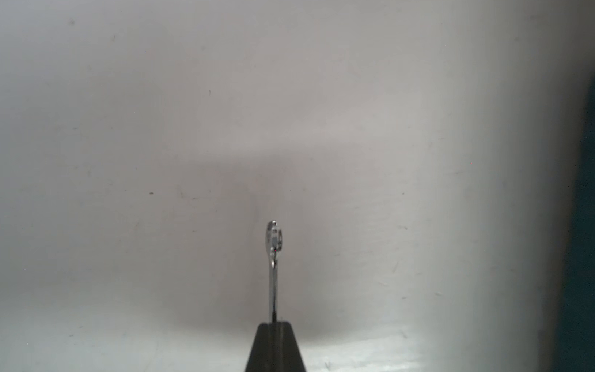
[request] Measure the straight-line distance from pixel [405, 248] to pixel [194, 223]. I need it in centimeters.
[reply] 10.3
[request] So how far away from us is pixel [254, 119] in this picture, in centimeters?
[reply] 12.5
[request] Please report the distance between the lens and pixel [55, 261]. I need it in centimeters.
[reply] 11.9
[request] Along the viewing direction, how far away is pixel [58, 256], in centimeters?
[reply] 11.9
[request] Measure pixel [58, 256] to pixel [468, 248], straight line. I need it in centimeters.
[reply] 20.5
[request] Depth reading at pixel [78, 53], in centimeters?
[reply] 13.0
